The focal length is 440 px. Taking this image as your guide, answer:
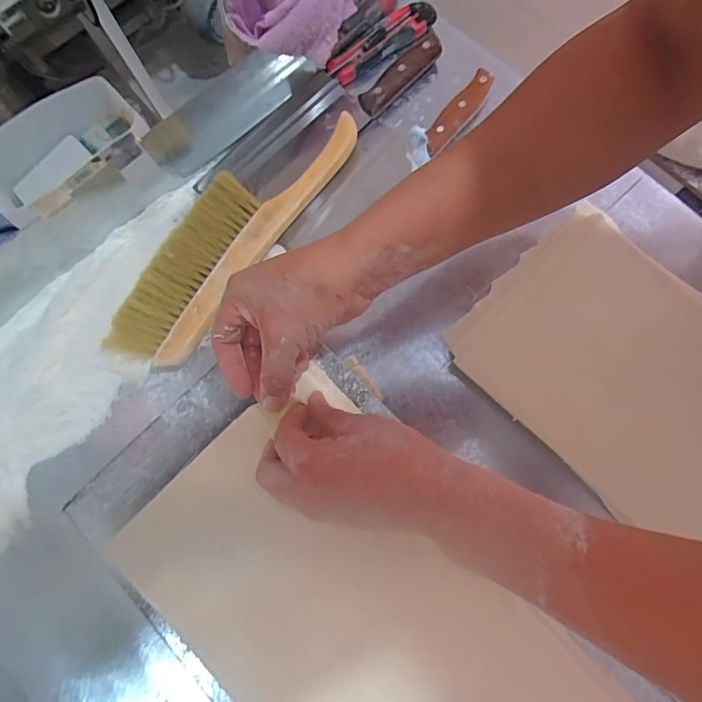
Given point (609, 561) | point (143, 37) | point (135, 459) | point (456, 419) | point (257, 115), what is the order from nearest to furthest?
point (609, 561) → point (135, 459) → point (456, 419) → point (257, 115) → point (143, 37)

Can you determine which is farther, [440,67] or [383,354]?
[440,67]

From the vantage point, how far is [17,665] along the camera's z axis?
1.346 feet

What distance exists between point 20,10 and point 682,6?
46.76 inches

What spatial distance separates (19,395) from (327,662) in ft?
1.25

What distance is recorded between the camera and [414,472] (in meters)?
0.28

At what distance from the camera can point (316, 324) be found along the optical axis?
0.994ft

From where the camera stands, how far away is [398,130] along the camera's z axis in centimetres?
51.6

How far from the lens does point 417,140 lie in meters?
0.48

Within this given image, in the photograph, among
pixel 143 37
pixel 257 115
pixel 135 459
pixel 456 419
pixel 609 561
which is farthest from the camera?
pixel 143 37

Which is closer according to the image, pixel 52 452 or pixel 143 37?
pixel 52 452

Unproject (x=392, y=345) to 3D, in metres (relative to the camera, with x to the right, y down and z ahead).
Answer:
(0.043, -0.007, 0.462)

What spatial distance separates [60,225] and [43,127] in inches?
4.32

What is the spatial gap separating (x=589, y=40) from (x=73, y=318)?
20.11 inches

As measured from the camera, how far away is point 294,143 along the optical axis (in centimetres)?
51.8

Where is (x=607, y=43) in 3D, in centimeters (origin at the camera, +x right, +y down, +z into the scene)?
(16.2, -19.5, 28.2)

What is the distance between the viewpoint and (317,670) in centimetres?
34.1

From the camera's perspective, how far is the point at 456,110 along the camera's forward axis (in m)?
0.50

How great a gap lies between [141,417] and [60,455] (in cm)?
8.7

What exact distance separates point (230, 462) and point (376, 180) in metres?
0.34

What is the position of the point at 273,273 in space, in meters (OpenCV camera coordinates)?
(-0.053, -0.053, 0.306)

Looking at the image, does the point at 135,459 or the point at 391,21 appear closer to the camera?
the point at 135,459

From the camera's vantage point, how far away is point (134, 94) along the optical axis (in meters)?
1.38
